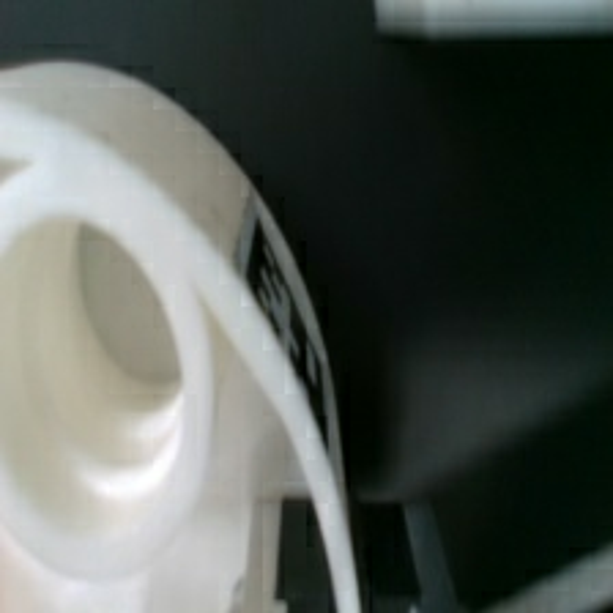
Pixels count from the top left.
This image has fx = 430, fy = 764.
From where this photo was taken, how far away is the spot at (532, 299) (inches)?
3.4 in.

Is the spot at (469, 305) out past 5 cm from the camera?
Yes.

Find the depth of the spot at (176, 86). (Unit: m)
0.078 m.

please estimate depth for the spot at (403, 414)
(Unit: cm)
9.1 cm.

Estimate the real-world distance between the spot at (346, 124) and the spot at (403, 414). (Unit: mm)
36 mm.

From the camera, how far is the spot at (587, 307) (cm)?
8.6 cm.

